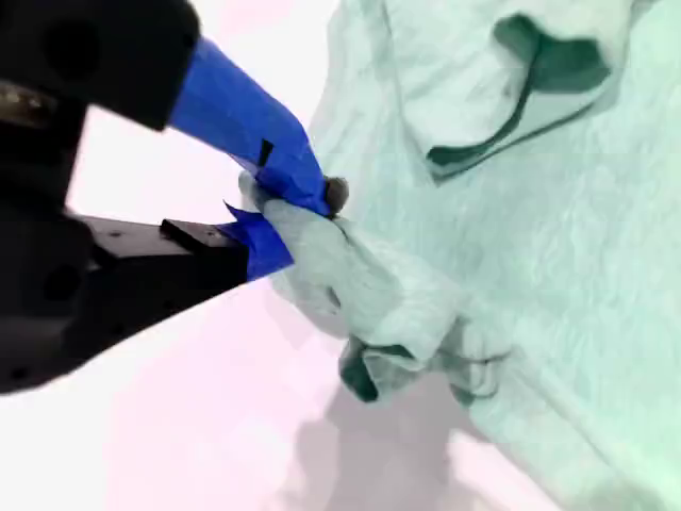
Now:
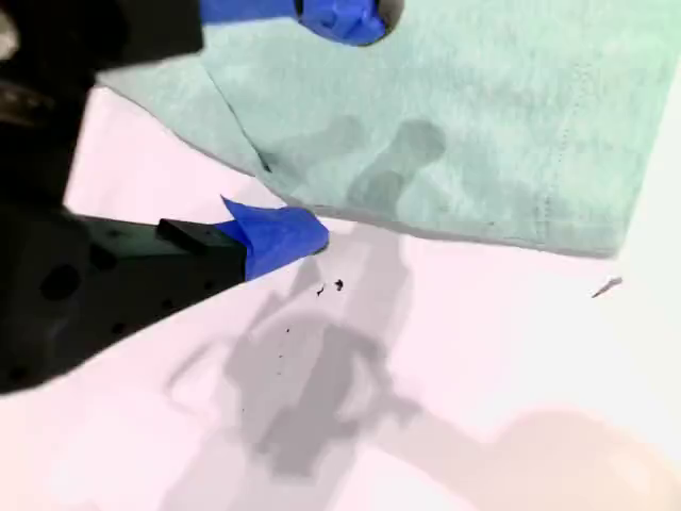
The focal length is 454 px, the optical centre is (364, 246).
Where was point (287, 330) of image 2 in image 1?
out of view
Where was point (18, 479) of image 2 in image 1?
out of view
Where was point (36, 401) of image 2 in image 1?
out of view
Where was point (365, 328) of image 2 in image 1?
out of view
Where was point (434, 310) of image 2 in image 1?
out of view
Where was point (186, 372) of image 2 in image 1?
out of view
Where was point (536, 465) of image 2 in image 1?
out of view
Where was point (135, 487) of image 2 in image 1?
out of view
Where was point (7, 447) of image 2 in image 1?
out of view
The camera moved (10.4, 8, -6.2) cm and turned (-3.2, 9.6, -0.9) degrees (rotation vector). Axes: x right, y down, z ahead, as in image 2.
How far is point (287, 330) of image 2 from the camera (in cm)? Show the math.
Match in image 1: out of view, so can't triangulate
Estimated depth ≈ 16.1 cm
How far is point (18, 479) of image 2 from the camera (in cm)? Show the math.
Match in image 1: out of view, so can't triangulate
Estimated depth ≈ 21.2 cm
